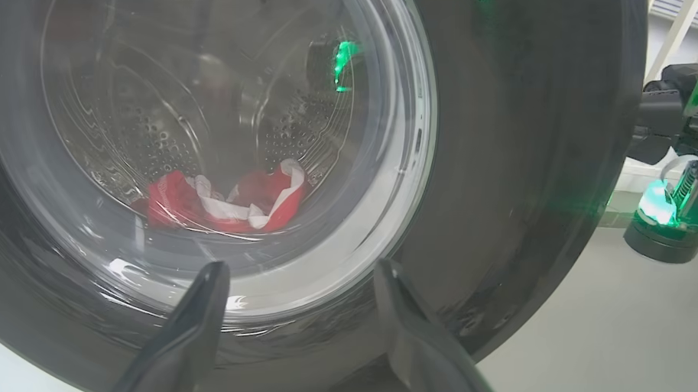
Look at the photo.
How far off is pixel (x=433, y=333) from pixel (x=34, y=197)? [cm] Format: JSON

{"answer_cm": 34.9}

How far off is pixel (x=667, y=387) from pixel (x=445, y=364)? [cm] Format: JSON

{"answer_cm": 109.9}

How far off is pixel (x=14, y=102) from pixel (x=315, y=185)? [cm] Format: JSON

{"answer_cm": 26.7}

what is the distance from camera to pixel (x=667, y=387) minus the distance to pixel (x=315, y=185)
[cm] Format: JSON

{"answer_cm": 43.7}

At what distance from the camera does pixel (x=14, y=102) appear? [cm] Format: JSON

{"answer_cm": 25.9}

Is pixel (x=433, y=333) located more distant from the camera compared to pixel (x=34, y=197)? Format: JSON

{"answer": false}

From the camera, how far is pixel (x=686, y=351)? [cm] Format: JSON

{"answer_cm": 97.0}

